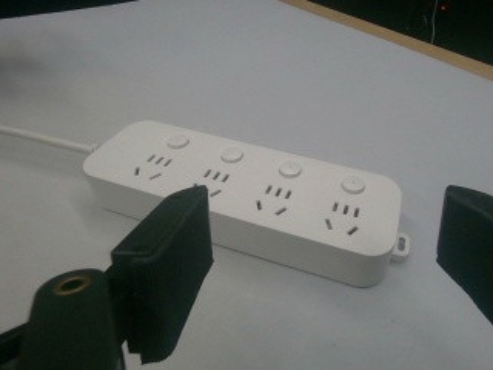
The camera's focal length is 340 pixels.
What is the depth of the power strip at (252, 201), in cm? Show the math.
Real size ≈ 19.9 cm
Edges: (86, 160), (397, 238)
Apparent size = √((397 − 86)² + (238 − 160)²) = 321 px
Distance from the camera = focal length × real size / apparent size = 340 × 19.9 / 321 = 21.1 cm
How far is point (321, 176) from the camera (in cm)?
21.5
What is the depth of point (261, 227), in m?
0.18
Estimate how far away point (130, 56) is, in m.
0.41
